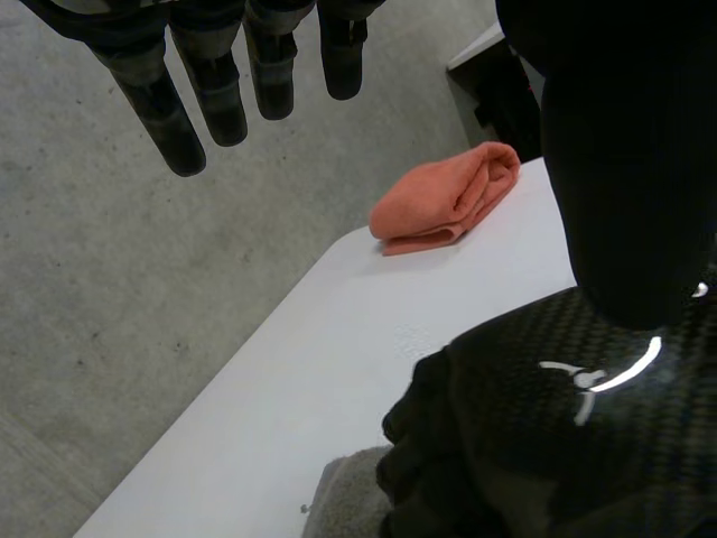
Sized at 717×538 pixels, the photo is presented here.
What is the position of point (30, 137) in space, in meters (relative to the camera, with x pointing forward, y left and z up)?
(0.586, 0.442, 0.182)

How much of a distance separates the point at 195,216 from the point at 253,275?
145 millimetres

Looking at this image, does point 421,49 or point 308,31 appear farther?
point 421,49

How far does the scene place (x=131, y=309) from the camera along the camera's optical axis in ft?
2.087

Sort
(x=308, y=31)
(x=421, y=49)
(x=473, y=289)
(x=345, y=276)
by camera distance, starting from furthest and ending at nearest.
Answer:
(x=421, y=49), (x=308, y=31), (x=345, y=276), (x=473, y=289)

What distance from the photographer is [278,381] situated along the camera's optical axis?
21.88 inches

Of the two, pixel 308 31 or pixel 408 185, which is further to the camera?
pixel 308 31

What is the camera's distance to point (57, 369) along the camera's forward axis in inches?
21.85

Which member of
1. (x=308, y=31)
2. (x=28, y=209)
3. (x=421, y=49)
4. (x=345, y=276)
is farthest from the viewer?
(x=421, y=49)

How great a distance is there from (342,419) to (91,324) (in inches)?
15.68

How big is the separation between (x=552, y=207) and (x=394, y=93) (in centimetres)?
91.3

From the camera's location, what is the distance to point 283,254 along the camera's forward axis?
871 millimetres

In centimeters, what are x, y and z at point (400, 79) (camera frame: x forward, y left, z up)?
(135.6, -12.6, 60.0)

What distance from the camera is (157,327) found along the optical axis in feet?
2.164

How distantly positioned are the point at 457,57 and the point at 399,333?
58.99 inches

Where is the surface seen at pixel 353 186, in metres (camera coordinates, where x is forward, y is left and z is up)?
(1.080, 0.015, 0.211)

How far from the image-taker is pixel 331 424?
0.418m

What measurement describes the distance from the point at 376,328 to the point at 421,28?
4.575 feet

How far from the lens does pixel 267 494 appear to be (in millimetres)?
384

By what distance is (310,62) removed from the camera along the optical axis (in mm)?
1052

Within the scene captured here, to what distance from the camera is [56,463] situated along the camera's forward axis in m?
0.534

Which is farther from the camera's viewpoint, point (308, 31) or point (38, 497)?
point (308, 31)

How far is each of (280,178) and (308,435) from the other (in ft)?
1.990
